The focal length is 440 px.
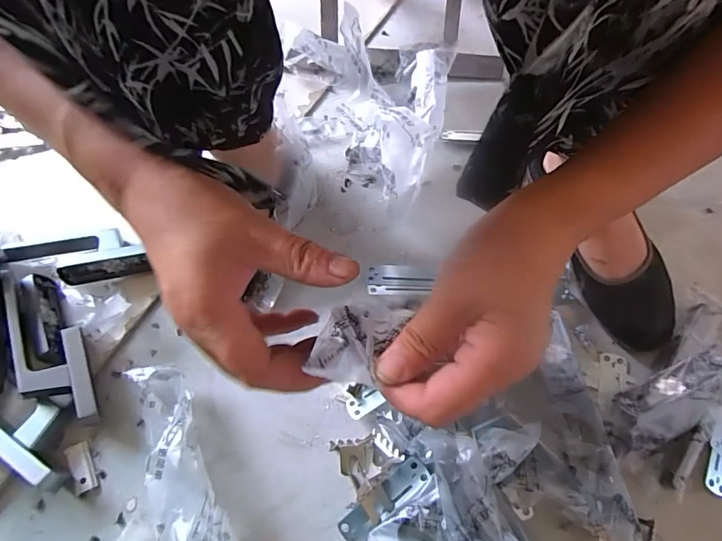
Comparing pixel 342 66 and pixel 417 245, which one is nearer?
pixel 417 245

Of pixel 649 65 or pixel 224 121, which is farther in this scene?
pixel 224 121

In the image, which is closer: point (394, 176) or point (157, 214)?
point (157, 214)

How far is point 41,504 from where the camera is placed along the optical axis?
0.434 meters

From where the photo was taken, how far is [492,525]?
12.78 inches

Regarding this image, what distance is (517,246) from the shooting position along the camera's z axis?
0.679ft

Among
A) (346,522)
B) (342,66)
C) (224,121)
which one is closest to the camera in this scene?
(224,121)

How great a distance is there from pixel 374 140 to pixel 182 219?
336mm

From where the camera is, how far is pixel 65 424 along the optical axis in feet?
1.512

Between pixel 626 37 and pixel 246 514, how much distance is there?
0.456m

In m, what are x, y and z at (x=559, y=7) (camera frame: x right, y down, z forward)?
(0.081, -0.106, 0.173)

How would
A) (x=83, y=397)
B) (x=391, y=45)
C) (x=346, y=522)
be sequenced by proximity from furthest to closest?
(x=391, y=45), (x=83, y=397), (x=346, y=522)

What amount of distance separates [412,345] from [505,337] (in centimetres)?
4.4

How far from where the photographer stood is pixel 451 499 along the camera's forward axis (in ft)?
1.058

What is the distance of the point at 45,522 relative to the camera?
43.0 cm

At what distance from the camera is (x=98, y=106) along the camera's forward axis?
20.3 cm

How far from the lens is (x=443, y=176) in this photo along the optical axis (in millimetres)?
549

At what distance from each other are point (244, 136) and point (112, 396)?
0.305m

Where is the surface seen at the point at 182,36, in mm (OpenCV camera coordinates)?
(-100, -133, 259)

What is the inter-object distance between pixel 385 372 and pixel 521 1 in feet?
0.702

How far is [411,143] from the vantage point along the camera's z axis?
0.480 metres

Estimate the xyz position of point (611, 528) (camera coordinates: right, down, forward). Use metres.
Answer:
(0.192, 0.197, 0.321)

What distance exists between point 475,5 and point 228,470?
70.9cm
